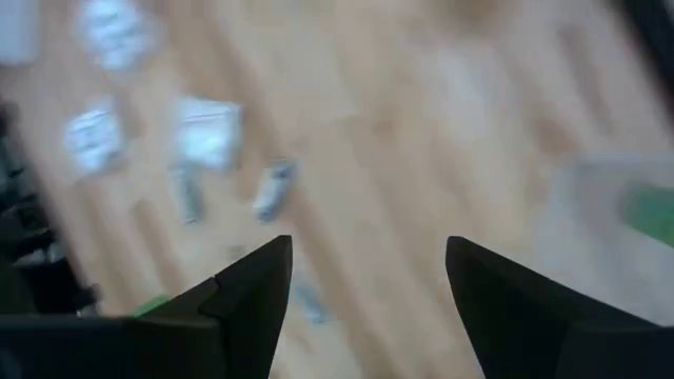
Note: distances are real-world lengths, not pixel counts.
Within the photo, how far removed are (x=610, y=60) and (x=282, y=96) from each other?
0.987 feet

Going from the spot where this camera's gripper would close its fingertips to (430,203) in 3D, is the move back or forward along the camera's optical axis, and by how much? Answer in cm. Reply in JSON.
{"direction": "forward", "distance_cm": 23.1}

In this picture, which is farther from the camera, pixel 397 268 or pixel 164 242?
pixel 164 242

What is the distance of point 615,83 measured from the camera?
280mm

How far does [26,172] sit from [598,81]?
0.741 metres

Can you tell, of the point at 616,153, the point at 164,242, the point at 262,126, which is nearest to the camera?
the point at 616,153

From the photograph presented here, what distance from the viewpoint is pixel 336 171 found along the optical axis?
36.7 cm

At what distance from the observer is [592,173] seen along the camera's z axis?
0.293m

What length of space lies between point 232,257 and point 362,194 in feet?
0.616

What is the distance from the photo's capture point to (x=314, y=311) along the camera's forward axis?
397 mm

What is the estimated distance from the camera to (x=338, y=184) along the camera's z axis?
0.369 metres

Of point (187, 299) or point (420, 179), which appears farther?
point (420, 179)

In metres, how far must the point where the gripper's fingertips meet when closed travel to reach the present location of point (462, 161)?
0.246

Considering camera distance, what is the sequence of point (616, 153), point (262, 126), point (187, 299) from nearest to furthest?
point (187, 299)
point (616, 153)
point (262, 126)

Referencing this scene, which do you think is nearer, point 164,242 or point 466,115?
point 466,115

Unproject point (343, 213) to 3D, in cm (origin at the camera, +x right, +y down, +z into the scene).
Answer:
(0.6, 2.4, 37.0)

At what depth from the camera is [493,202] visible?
321mm

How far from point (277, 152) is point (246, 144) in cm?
4.0

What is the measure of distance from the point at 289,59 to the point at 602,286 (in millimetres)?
373

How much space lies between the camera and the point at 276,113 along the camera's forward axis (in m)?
0.381

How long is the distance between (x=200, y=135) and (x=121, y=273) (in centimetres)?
25.9

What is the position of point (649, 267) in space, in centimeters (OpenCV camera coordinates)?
(26.4, 6.5, 28.9)

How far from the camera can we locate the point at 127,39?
0.409 m

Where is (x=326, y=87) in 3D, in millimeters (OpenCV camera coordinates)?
(-12, -108, 359)

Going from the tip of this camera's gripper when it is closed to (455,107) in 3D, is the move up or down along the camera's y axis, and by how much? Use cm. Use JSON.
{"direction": "up", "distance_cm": 9.7}

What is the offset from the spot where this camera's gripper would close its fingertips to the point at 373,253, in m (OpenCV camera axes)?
(0.026, 0.047, 0.256)

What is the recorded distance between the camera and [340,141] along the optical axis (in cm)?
36.2
